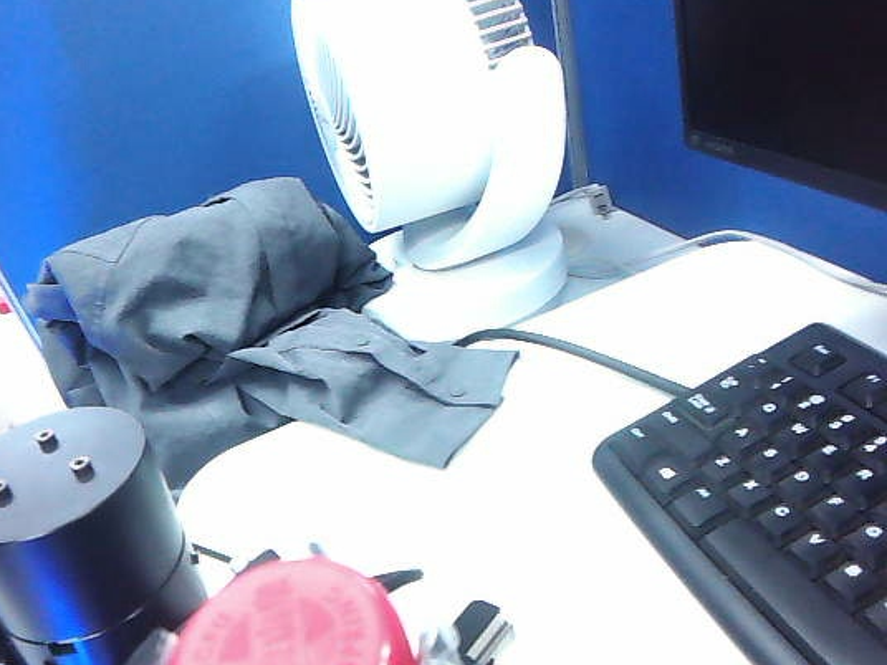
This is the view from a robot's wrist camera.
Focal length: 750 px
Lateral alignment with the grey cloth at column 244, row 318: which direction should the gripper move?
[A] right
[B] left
[B]
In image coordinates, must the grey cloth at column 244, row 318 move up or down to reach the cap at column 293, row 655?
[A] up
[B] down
[B]
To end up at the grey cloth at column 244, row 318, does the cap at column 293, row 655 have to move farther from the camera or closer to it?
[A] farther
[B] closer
[A]
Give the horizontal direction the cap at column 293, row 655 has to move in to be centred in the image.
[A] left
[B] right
[B]
